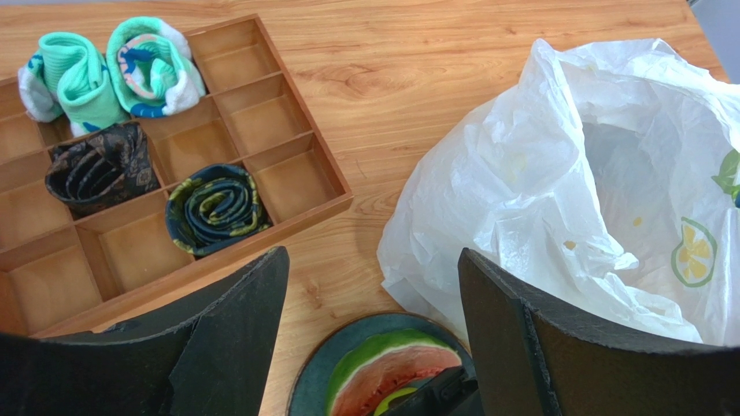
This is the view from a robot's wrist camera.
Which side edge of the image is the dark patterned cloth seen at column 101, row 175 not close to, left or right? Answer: right
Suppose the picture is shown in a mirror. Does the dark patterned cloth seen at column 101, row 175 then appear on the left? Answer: no
